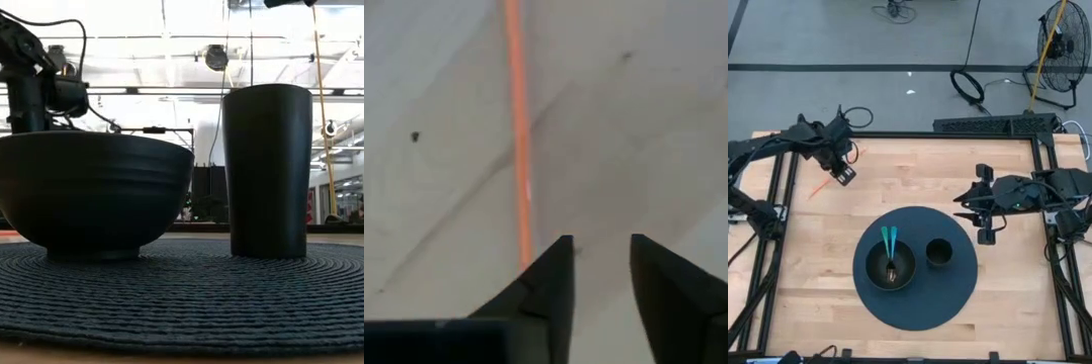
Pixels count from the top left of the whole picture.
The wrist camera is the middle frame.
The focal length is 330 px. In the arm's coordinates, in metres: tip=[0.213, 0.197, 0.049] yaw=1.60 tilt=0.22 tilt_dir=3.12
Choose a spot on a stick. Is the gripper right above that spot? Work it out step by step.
Stick: at (517, 134)
Spot straight below the gripper: (587, 209)
Offset right in the image: about -0.035 m
Offset up in the image: about 0.038 m
Image right, in the arm's axes = (cos(yaw), sin(yaw)) = (cos(1.60), sin(1.60)) = (-0.029, 1.000)
Image up, in the arm's axes = (-sin(yaw), cos(yaw)) = (-1.000, -0.029)
Move = offset right * image right + offset up * image up = -0.035 * (-0.029, 1.000) + 0.038 * (-1.000, -0.029) = (-0.037, -0.036) m
Goal = tip + move = (0.213, 0.197) + (-0.037, -0.036) = (0.176, 0.161) m
Length of the move = sqrt((-0.037)^2 + (-0.036)^2) = 0.052 m
Lined up (within 0.02 m)? 0.052 >= 0.02, so no
